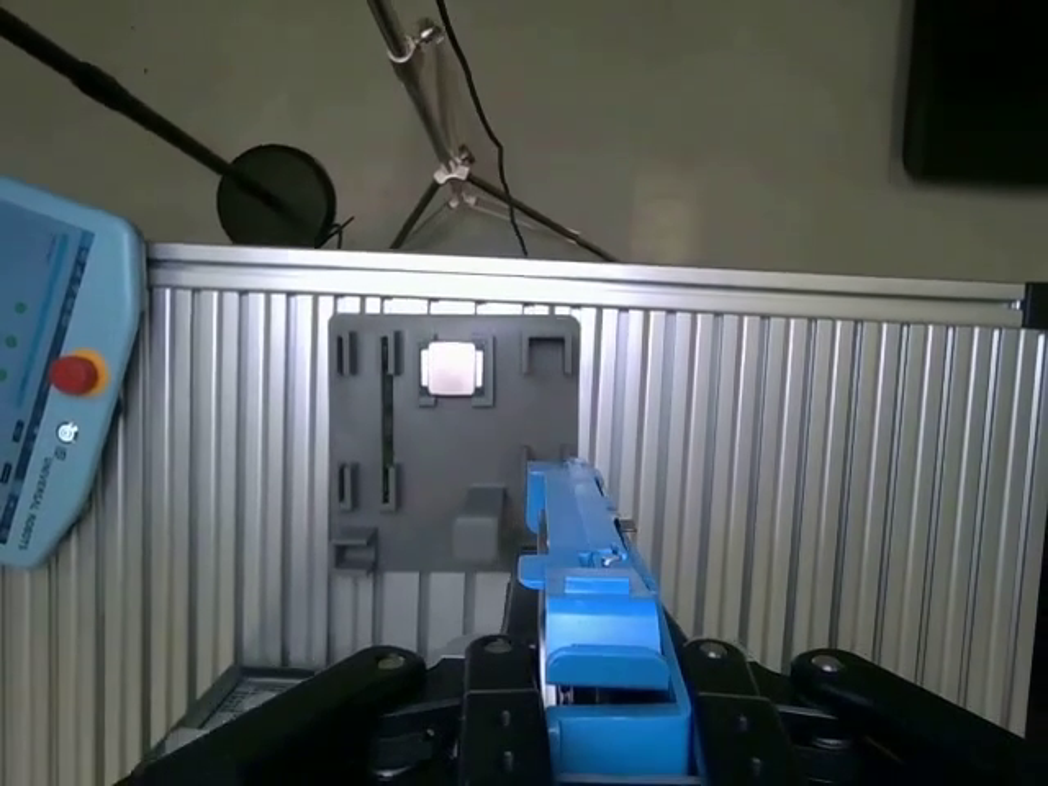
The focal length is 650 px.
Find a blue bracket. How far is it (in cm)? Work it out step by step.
Pixel: (606, 631)
Edge pixels: (544, 631), (660, 609)
Apparent size = sqrt((660 - 544)^2 + (631 - 609)^2) = 118 px
Actual size ≈ 2.1 cm
Depth = focal length * actual size / apparent size = 650 * 2.1 / 118 = 11.6 cm
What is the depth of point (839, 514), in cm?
55.1
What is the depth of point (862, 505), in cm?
54.9
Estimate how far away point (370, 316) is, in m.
0.532
